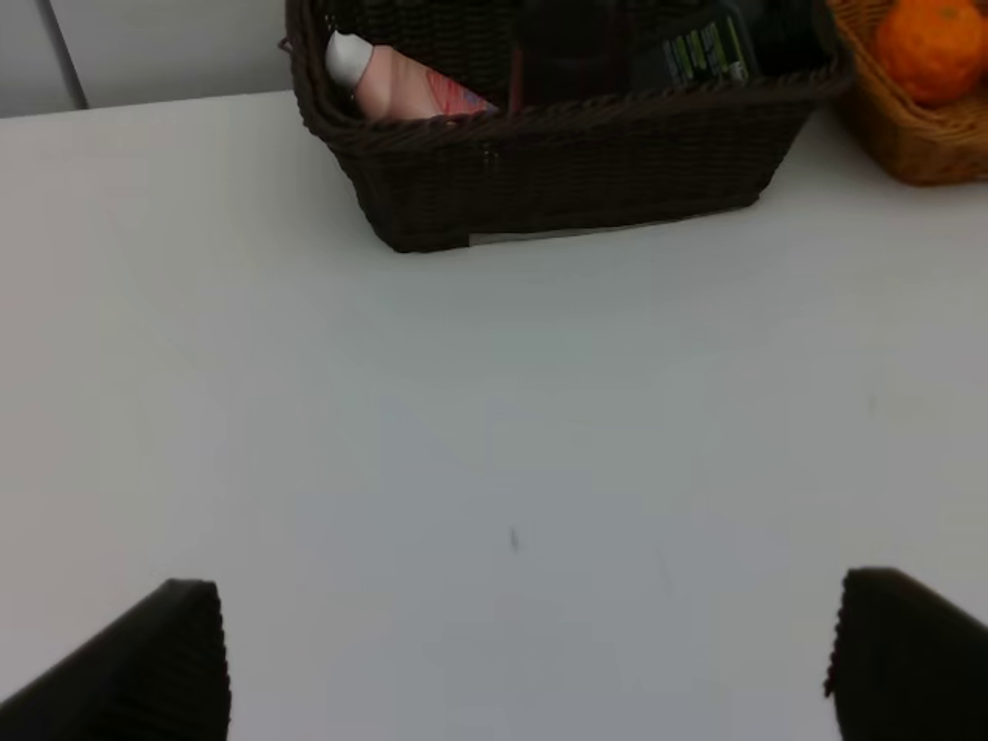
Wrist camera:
Tell me which way, left or right, the TCP should go for the pink bottle.
=> left
What distance lies between the dark basket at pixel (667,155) and the tips of the gripper?
=> 42.2cm
how far is the pink bottle in front of gripper along the direction its pointing
=> 44.2cm
